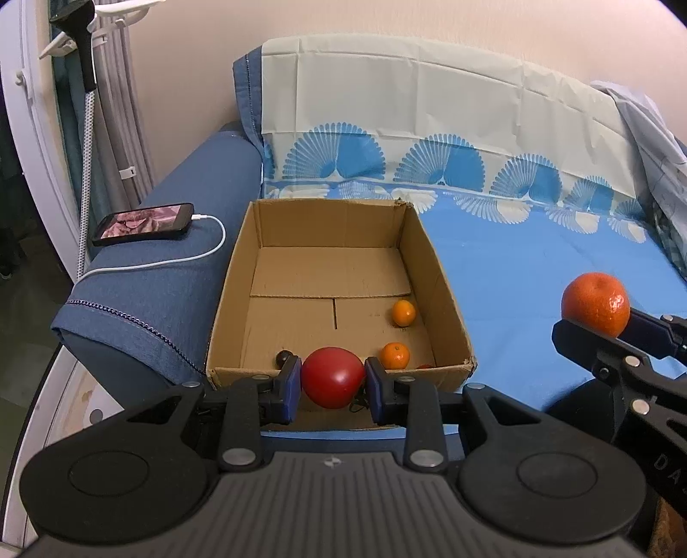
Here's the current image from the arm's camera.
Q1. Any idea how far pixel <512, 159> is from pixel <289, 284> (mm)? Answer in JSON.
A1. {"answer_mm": 751}

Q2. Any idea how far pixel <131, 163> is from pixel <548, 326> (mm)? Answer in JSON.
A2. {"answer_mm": 1233}

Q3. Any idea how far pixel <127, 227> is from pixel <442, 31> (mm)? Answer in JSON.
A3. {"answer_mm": 954}

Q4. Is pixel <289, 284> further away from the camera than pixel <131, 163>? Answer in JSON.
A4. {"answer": false}

